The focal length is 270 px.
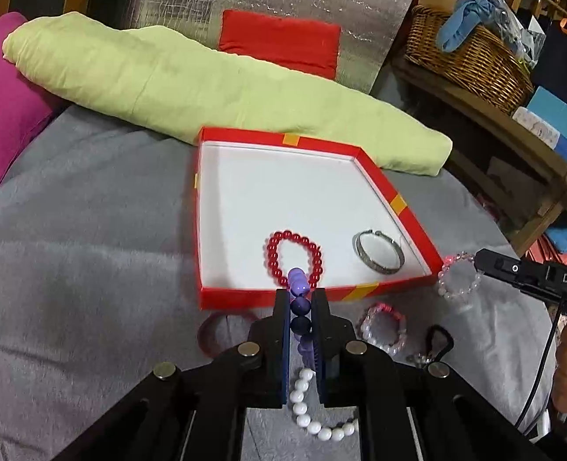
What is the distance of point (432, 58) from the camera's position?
0.60 m

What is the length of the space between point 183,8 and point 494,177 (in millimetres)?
1243

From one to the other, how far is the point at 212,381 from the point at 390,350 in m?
0.19

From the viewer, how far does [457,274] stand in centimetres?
22.2

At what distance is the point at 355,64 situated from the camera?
0.85 m

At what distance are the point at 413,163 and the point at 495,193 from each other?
1.635 feet

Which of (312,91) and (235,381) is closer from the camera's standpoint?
(235,381)

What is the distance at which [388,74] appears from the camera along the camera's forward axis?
0.94 metres

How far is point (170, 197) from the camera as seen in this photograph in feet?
0.90

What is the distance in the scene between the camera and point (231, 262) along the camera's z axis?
9.17 inches

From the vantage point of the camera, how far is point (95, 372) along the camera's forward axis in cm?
13.1

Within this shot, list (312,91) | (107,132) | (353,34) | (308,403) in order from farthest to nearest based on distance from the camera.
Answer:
1. (353,34)
2. (312,91)
3. (107,132)
4. (308,403)

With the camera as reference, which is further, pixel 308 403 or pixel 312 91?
pixel 312 91

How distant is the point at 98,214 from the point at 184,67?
0.891 ft

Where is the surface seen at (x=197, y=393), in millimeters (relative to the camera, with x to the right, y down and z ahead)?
(-26, 48, 66)

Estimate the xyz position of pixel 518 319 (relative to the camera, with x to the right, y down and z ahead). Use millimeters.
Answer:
(359, 141, 279)

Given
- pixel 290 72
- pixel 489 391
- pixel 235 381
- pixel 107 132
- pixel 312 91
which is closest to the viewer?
pixel 235 381

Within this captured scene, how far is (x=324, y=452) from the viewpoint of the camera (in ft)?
0.45

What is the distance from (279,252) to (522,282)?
22.2 cm

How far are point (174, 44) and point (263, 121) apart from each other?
31.8 cm

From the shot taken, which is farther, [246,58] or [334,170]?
[246,58]

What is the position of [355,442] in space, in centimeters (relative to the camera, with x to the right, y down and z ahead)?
(5.0, 15.3, 14.4)

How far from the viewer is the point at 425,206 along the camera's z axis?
436 millimetres
